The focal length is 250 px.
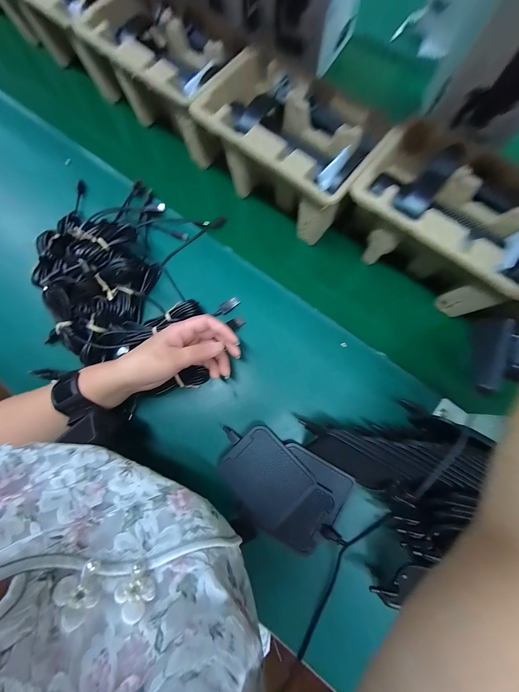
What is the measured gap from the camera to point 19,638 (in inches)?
4.21

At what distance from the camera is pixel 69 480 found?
19.8cm

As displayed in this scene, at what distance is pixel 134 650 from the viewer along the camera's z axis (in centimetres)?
12.8

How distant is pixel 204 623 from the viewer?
131mm

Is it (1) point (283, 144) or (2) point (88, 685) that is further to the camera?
(1) point (283, 144)

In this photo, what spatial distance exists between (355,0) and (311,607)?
0.886m

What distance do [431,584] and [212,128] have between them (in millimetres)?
473

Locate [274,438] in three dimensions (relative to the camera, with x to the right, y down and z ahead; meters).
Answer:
(0.018, 0.113, 0.303)

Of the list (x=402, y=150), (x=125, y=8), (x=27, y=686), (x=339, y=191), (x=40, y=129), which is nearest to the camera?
(x=27, y=686)

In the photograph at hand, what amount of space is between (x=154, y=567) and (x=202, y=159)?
0.522 meters

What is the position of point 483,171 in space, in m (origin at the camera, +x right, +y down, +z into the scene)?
(0.260, -0.203, 0.288)

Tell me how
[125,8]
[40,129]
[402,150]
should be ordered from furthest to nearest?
[40,129]
[125,8]
[402,150]

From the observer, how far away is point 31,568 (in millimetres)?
133

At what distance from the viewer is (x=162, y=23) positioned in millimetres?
364

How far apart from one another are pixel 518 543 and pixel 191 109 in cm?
50.2

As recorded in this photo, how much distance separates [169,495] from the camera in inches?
8.27

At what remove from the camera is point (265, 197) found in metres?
0.413

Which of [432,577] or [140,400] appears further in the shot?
[140,400]

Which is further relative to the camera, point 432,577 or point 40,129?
point 40,129

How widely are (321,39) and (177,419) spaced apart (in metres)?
0.625

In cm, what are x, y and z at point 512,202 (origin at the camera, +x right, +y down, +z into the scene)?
(29.5, -16.7, 28.9)

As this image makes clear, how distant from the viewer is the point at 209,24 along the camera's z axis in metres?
0.367
